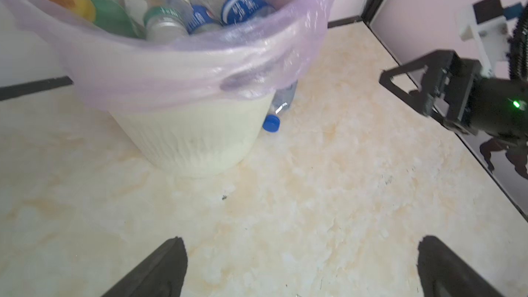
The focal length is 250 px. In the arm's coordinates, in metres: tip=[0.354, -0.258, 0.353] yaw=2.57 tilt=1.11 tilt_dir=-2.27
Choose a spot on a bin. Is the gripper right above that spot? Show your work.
Bin: pixel (195, 138)
Spot straight below the gripper: (241, 291)
Gap right in the picture: about -0.080 m
Gap up in the picture: about 0.132 m
Picture right, in the arm's axes = (cos(yaw), sin(yaw)) = (cos(2.57), sin(2.57)) = (-0.841, 0.541)
Picture up, in the arm's axes = (-sin(yaw), cos(yaw)) = (-0.541, -0.841)
Move = gap right * picture right + gap up * picture up = -0.080 * (-0.841, 0.541) + 0.132 * (-0.541, -0.841) = (-0.004, -0.154) m
Target = tip + move = (0.354, -0.258) + (-0.004, -0.154) = (0.350, -0.412) m
Length of the move = sqrt((-0.004)^2 + (-0.154)^2) = 0.154 m
Lined up (within 0.02 m)? 0.154 >= 0.02, so no
